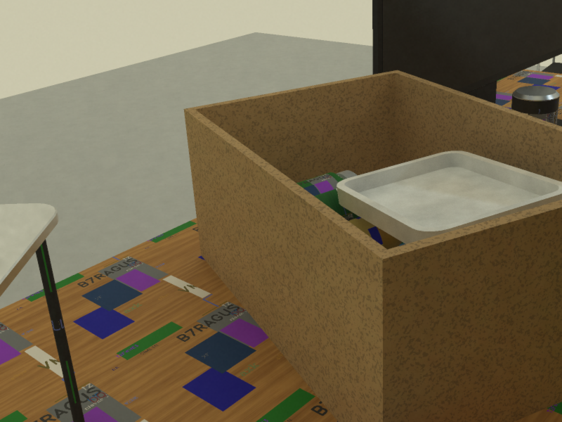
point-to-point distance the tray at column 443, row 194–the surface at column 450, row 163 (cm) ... 8
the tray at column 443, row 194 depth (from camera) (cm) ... 65
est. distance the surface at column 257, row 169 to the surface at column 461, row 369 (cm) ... 22
